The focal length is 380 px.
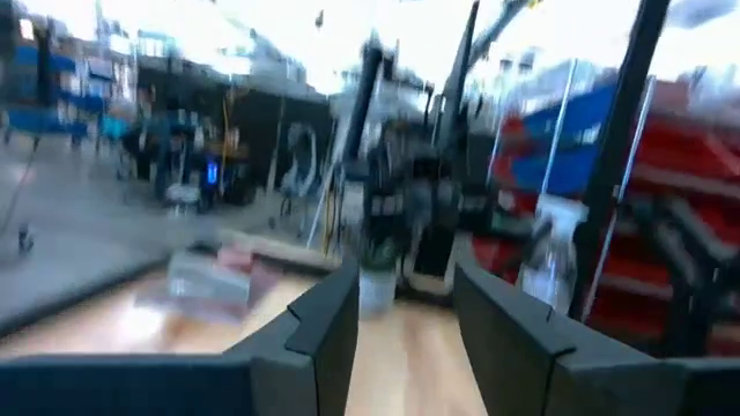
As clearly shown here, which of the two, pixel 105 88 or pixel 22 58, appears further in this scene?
pixel 105 88

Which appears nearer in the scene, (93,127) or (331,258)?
(331,258)

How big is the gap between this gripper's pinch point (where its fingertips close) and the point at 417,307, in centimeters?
59.2

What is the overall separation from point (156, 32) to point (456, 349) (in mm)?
4892

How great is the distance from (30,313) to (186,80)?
449.4 centimetres

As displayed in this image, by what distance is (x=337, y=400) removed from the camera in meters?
0.07

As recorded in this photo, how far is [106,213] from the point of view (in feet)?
11.74

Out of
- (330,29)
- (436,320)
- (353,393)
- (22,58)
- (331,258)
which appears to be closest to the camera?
(353,393)

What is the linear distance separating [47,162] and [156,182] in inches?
45.82

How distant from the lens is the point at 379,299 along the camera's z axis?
64.6 cm

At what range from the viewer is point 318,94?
14.019ft

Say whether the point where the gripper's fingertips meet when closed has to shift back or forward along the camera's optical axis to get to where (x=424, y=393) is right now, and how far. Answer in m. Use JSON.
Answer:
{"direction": "forward", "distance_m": 0.327}

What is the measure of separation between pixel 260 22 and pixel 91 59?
1.92m

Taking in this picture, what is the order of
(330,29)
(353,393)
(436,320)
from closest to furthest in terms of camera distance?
(353,393) → (436,320) → (330,29)

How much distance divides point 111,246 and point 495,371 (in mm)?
3604

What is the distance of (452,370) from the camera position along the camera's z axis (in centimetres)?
49.4

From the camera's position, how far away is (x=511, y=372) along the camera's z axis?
0.236ft

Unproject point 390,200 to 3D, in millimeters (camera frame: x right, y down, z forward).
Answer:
(24, -16, 524)

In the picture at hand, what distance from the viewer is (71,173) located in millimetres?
4277

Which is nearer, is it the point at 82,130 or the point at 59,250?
the point at 59,250

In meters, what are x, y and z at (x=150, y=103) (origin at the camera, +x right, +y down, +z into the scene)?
(-2.559, -1.252, 4.272)

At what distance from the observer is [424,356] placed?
0.52m

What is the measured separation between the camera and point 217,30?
4.14 metres

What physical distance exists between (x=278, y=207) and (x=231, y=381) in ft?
15.09

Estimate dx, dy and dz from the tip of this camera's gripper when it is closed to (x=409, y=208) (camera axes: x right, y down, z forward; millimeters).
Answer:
(40, -24, 407)

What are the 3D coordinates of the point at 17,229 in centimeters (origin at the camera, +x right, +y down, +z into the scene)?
(-278.0, 13.4, 289.9)

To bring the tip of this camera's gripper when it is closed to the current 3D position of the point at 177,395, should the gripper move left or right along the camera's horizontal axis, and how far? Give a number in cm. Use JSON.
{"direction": "left", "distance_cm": 2.9}
